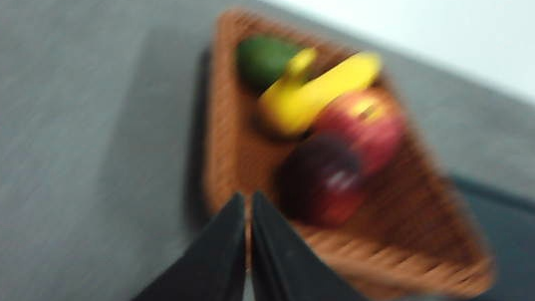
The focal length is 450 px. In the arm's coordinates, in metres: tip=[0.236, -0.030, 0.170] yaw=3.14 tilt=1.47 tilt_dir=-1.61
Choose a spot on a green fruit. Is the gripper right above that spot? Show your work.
Green fruit: pixel (266, 60)
Where the gripper would land: below the image
Offset right in the image ≈ 0.045 m
Offset up in the image ≈ 0.306 m
Image right, in the arm's axes = (cos(yaw), sin(yaw)) = (cos(3.14), sin(3.14)) = (-1.000, 0.002)
Image up, in the arm's axes = (-sin(yaw), cos(yaw)) = (-0.002, -1.000)
Move = offset right · image right + offset up · image up = 0.045 · (-1.000, 0.002) + 0.306 · (-0.002, -1.000) = (-0.046, -0.306) m
Target = tip + move = (0.236, -0.030) + (-0.046, -0.306) = (0.190, -0.336) m
Length of the move = √((-0.046)² + (-0.306)²) = 0.309 m
Lined up (within 0.02 m)? 0.309 ≥ 0.02, so no
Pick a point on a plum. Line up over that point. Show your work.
Plum: pixel (326, 178)
Where the gripper would land: below the image
Offset right in the image ≈ 0.083 m
Offset up in the image ≈ 0.144 m
Image right, in the arm's axes = (cos(yaw), sin(yaw)) = (cos(3.14), sin(3.14)) = (-1.000, 0.002)
Image up, in the arm's axes = (-sin(yaw), cos(yaw)) = (-0.002, -1.000)
Move = offset right · image right + offset up · image up = 0.083 · (-1.000, 0.002) + 0.144 · (-0.002, -1.000) = (-0.083, -0.144) m
Target = tip + move = (0.236, -0.030) + (-0.083, -0.144) = (0.153, -0.174) m
Length of the move = √((-0.083)² + (-0.144)²) = 0.166 m
Lined up before the move (within 0.02 m)? 0.166 ≥ 0.02, so no
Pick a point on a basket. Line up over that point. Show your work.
Basket: pixel (420, 240)
Where the gripper would land: below the image
Offset right in the image ≈ 0.175 m
Offset up in the image ≈ 0.152 m
Image right, in the arm's axes = (cos(yaw), sin(yaw)) = (cos(3.14), sin(3.14)) = (-1.000, 0.002)
Image up, in the arm's axes = (-sin(yaw), cos(yaw)) = (-0.002, -1.000)
Move = offset right · image right + offset up · image up = 0.175 · (-1.000, 0.002) + 0.152 · (-0.002, -1.000) = (-0.175, -0.152) m
Target = tip + move = (0.236, -0.030) + (-0.175, -0.152) = (0.061, -0.182) m
Length of the move = √((-0.175)² + (-0.152)²) = 0.232 m
Lined up before the move (within 0.02 m)? 0.232 ≥ 0.02, so no
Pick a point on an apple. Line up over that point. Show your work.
Apple: pixel (366, 128)
Where the gripper would land: below the image
Offset right in the image ≈ 0.121 m
Offset up in the image ≈ 0.209 m
Image right, in the arm's axes = (cos(yaw), sin(yaw)) = (cos(3.14), sin(3.14)) = (-1.000, 0.002)
Image up, in the arm's axes = (-sin(yaw), cos(yaw)) = (-0.002, -1.000)
Move = offset right · image right + offset up · image up = 0.121 · (-1.000, 0.002) + 0.209 · (-0.002, -1.000) = (-0.121, -0.209) m
Target = tip + move = (0.236, -0.030) + (-0.121, -0.209) = (0.115, -0.239) m
Length of the move = √((-0.121)² + (-0.209)²) = 0.241 m
Lined up before the move (within 0.02 m)? 0.241 ≥ 0.02, so no
